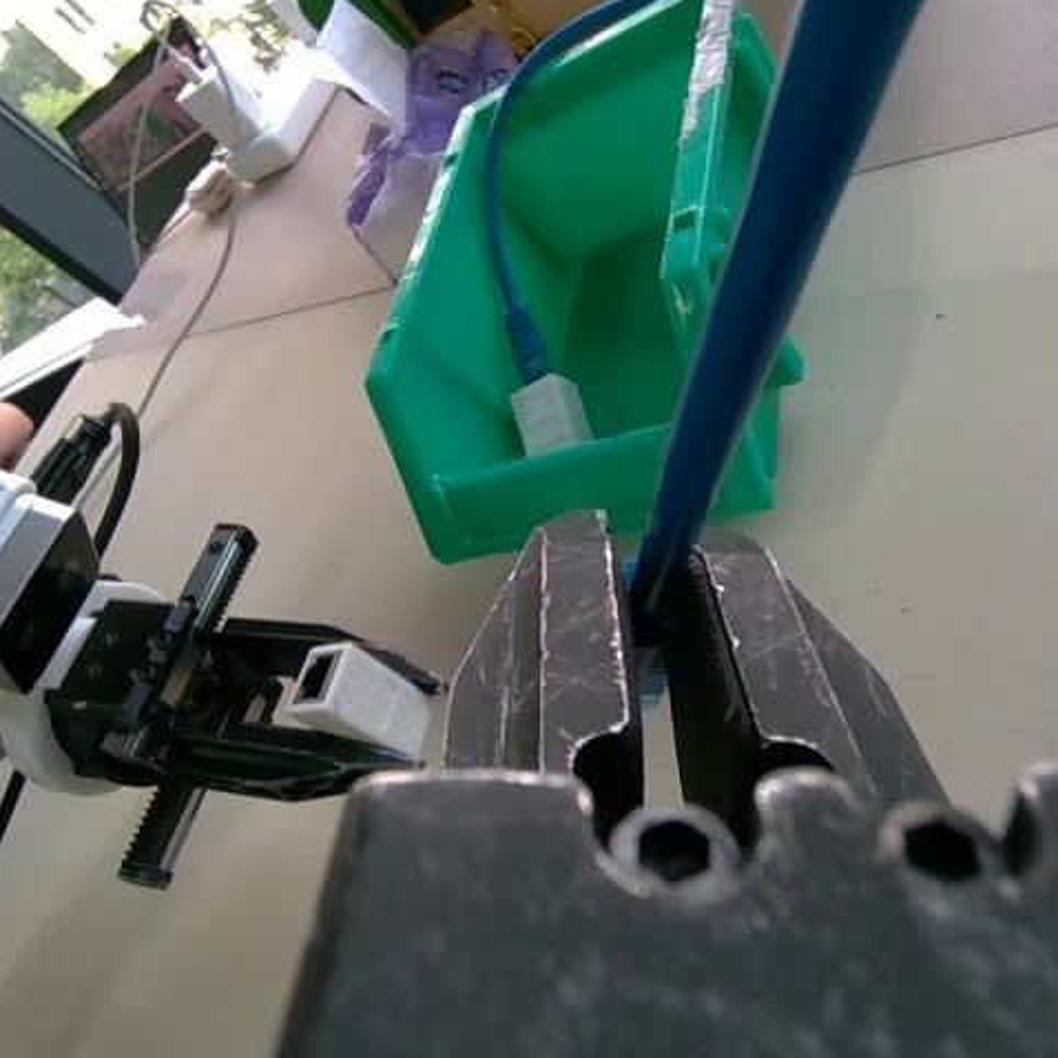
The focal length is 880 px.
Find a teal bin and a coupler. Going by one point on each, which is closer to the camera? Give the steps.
Teal bin: pixel (605, 472), depth ≈ 25.4 cm
Coupler: pixel (350, 689), depth ≈ 22.7 cm
Depths: 22.7 < 25.4
Closer: coupler
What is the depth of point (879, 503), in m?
0.24
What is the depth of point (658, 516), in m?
0.08
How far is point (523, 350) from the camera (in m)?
0.31
